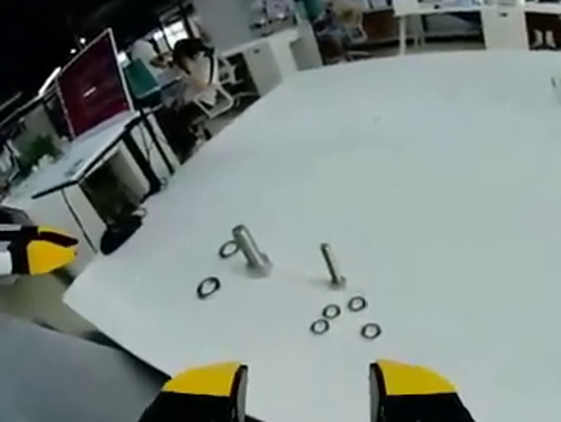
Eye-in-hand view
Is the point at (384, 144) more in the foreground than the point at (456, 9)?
yes
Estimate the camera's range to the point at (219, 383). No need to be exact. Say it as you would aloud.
three inches
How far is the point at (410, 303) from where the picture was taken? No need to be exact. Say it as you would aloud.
eleven inches
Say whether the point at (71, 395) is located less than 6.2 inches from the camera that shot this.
no
